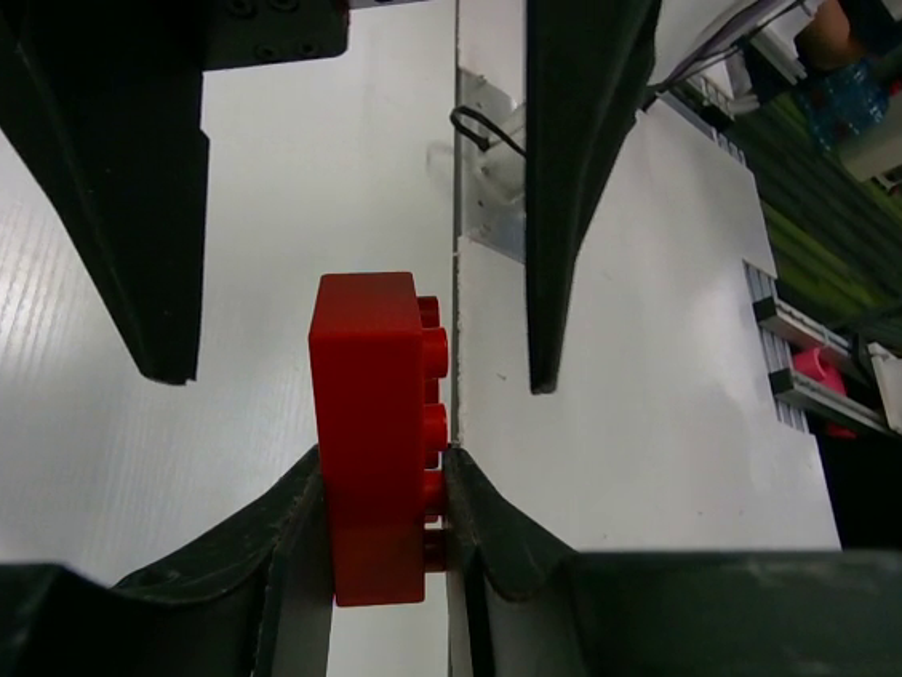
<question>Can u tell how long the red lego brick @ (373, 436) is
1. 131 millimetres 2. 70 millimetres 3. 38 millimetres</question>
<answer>2.</answer>
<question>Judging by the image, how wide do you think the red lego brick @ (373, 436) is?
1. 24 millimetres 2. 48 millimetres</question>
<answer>1.</answer>
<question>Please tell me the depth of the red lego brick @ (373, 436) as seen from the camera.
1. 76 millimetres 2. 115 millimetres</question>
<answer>2.</answer>
